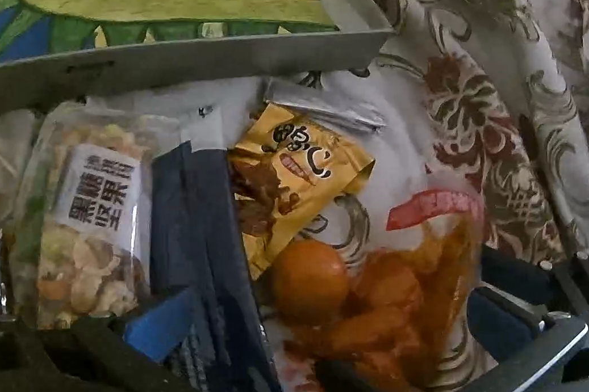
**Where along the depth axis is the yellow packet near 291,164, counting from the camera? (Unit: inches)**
7.8 inches

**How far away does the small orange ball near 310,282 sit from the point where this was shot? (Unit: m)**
0.169 meters

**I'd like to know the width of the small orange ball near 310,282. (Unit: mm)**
33 millimeters

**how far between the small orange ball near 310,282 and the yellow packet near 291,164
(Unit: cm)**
5.8 centimeters

